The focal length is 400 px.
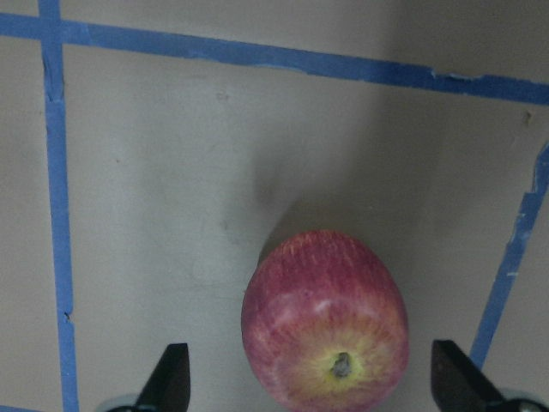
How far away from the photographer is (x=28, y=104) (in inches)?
7.58

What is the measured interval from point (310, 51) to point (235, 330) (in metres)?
0.156

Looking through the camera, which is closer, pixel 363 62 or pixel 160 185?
pixel 363 62

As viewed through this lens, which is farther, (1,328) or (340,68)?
(1,328)

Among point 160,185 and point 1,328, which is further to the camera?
point 1,328

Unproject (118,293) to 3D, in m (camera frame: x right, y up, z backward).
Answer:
(-0.090, -0.049, -0.226)

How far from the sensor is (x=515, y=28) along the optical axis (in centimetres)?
17.2

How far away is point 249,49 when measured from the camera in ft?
0.589

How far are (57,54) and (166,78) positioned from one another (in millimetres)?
52

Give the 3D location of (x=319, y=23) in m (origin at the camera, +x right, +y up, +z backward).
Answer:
(0.019, 0.081, -0.175)

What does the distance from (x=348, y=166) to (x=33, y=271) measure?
184mm

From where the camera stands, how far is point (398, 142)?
0.190 metres

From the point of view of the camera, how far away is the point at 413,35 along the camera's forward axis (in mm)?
175

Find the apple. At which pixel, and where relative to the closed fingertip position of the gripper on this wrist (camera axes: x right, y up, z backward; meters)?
(325, 319), offset (0.006, 0.014, 0.008)

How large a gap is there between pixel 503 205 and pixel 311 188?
0.096 m

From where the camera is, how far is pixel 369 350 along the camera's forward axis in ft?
0.510

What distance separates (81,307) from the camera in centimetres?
23.0

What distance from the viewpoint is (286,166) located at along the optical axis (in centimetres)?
19.7
